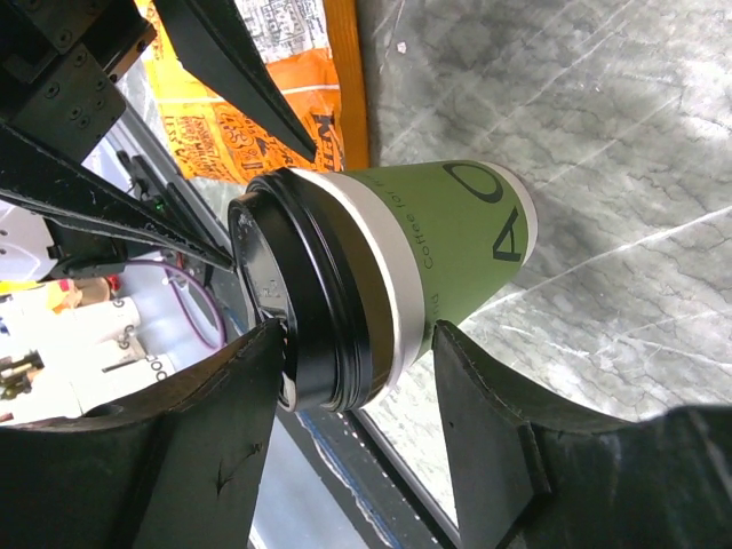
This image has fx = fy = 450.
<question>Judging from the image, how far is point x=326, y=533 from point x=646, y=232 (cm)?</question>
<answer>Measured point to point, point x=326, y=533 and point x=646, y=232 are 49.2 centimetres apart.</answer>
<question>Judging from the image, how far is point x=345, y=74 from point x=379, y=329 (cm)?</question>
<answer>Measured point to point, point x=345, y=74 and point x=379, y=329 are 16.8 centimetres apart.</answer>
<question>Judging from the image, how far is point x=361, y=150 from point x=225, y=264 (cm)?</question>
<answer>Measured point to point, point x=361, y=150 and point x=225, y=264 are 11.3 centimetres apart.</answer>
